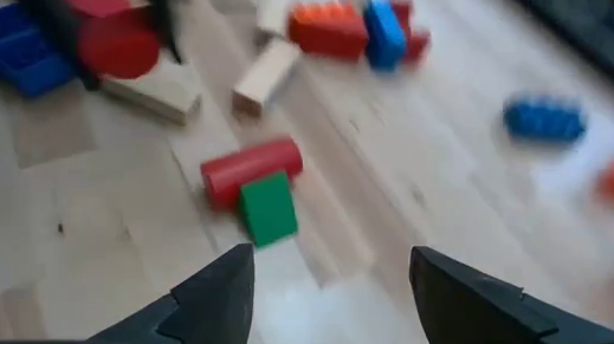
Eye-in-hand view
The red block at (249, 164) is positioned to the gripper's left.
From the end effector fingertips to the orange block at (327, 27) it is 27 cm.
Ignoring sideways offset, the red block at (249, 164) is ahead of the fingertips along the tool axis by 13 cm.
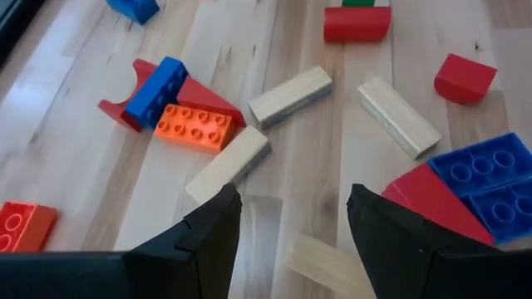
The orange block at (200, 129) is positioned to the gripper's left.
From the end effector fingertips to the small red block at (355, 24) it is 21 cm.
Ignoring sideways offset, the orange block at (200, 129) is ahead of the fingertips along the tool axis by 12 cm.
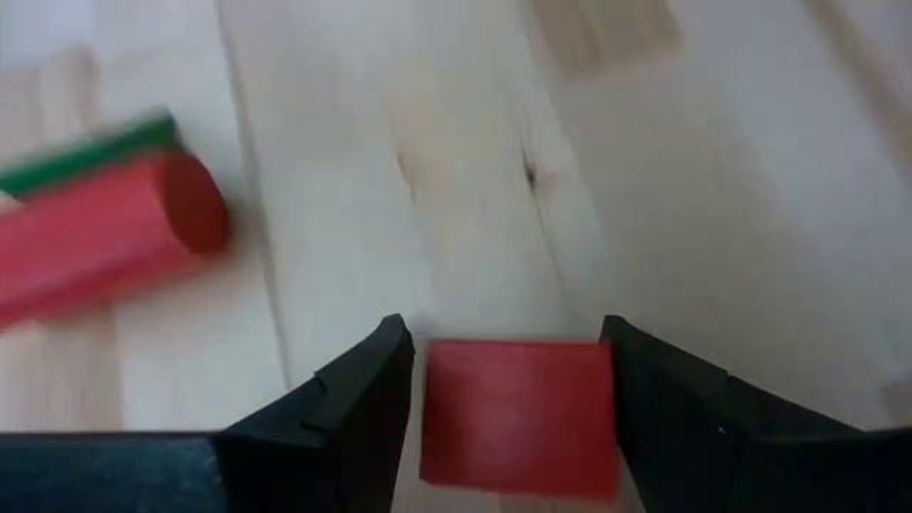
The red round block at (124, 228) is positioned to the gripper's left.
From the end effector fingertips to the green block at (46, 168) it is 12 cm.
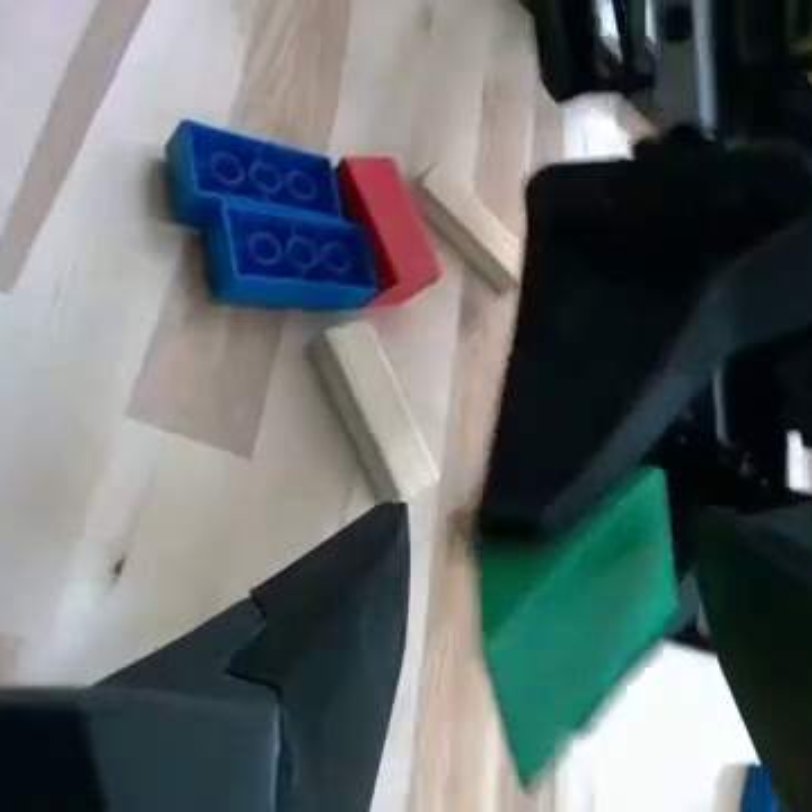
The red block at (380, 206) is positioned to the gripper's left.
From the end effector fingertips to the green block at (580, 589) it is 1 cm.
